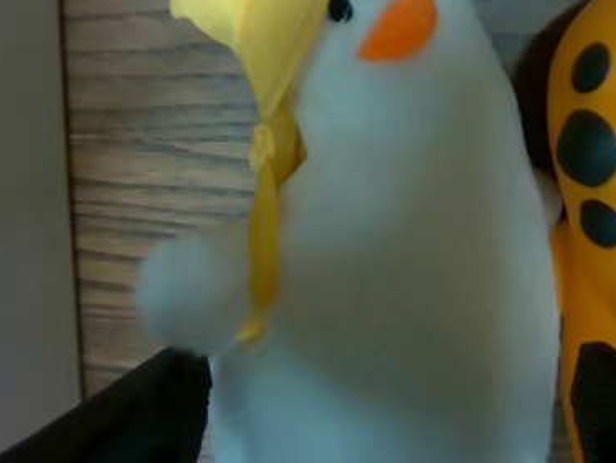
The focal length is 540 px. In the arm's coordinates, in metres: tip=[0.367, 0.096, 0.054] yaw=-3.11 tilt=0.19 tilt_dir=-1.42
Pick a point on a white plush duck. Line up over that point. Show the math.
White plush duck: at (383, 376)
Going straight down, the gripper lands at: (380, 373)
Offset right in the picture ≈ 0.001 m
Offset up in the picture ≈ 0.000 m
Picture right, in the arm's axes = (cos(yaw), sin(yaw)) = (cos(-3.11), sin(-3.11)) = (-1.000, -0.032)
Picture up, in the arm's axes = (-sin(yaw), cos(yaw)) = (0.032, -1.000)
Move = offset right · picture right + offset up · picture up = 0.001 · (-1.000, -0.032) + 0.000 · (0.032, -1.000) = (-0.001, 0.000) m
New position = tip + move = (0.367, 0.096) + (-0.001, 0.000) = (0.366, 0.096) m
Length of the move = √((-0.001)² + 0.000²) = 0.001 m
Lined up to begin with (within 0.02 m)? 0.001 < 0.02, so yes
